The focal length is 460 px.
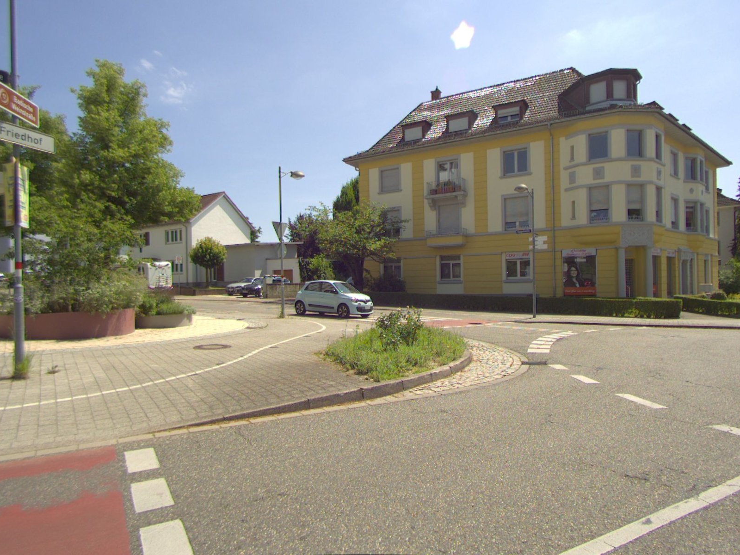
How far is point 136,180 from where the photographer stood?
91.3 feet

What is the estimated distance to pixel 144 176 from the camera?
956 inches

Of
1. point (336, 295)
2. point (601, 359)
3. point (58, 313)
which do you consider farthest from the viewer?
point (336, 295)

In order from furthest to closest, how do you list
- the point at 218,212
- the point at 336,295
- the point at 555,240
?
the point at 218,212 > the point at 555,240 > the point at 336,295

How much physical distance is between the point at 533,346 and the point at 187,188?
22229 millimetres

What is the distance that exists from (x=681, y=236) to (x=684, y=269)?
2326 mm

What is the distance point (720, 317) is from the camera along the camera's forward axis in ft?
64.5

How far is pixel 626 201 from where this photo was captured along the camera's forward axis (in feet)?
86.6

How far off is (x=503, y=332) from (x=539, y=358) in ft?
14.0

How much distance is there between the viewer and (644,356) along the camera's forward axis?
930 cm

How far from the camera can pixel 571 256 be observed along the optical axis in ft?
109

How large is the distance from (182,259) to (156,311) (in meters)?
35.1

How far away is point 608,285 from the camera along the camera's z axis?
26703 millimetres

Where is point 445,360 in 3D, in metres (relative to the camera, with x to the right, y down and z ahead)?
(1.32, 1.41, 8.03)

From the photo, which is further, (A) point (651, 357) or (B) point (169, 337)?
(B) point (169, 337)

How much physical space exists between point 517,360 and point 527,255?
850 inches

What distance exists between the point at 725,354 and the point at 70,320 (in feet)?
46.3

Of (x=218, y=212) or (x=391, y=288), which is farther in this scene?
(x=218, y=212)

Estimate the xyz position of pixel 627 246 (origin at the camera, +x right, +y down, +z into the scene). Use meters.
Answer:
(15.24, -1.74, 27.02)

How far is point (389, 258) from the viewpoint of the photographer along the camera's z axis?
3492 cm

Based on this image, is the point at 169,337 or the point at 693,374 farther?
the point at 169,337

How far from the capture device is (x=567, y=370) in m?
7.92

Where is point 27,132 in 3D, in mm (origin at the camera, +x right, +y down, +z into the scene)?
(-4950, -2008, 6574)
